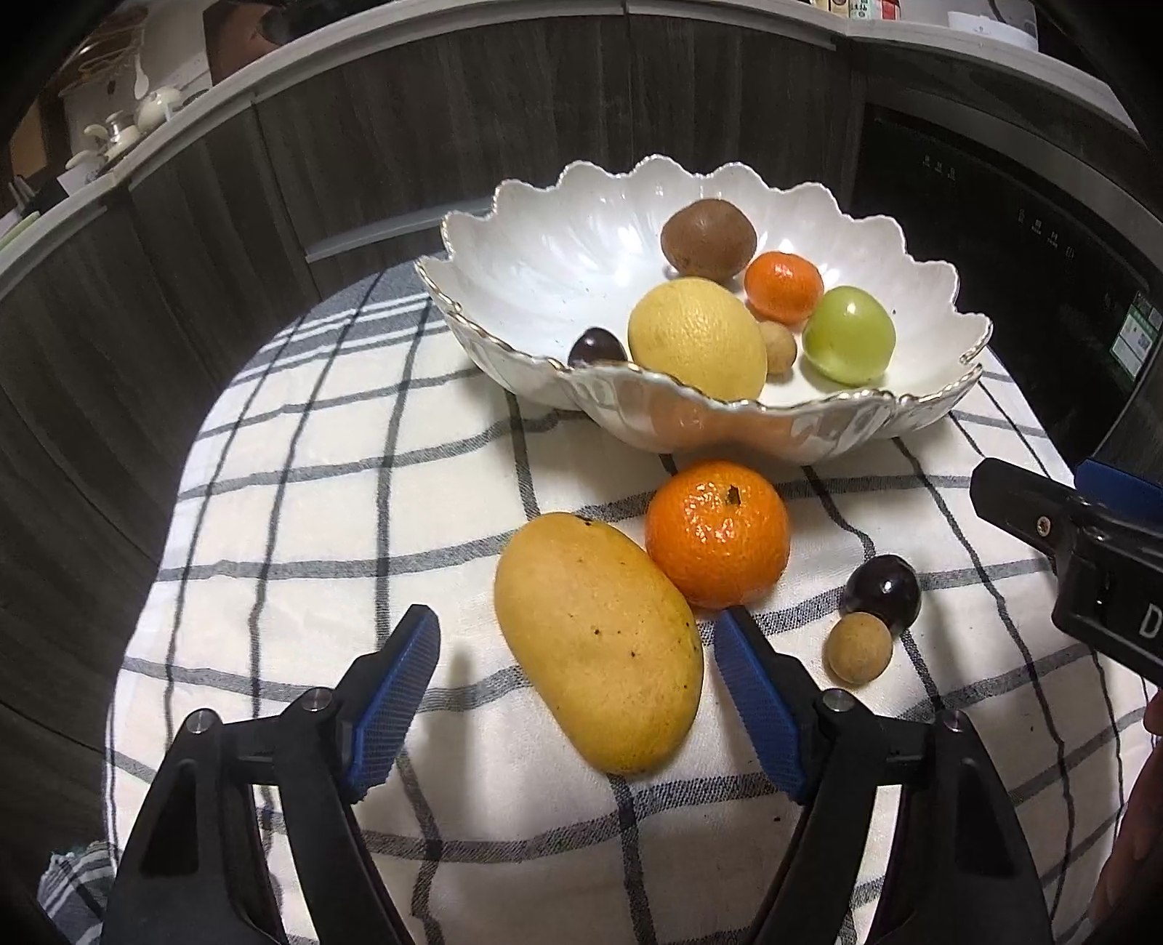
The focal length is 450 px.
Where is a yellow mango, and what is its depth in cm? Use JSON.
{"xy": [600, 640], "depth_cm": 10.6}
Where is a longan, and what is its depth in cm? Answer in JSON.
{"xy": [858, 647], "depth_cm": 11.0}
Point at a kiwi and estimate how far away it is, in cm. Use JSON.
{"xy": [706, 240], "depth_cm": 22.2}
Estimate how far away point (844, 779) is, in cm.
5.1
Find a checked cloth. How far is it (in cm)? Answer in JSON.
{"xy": [326, 509], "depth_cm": 17.8}
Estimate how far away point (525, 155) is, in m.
0.551
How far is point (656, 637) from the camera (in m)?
0.107
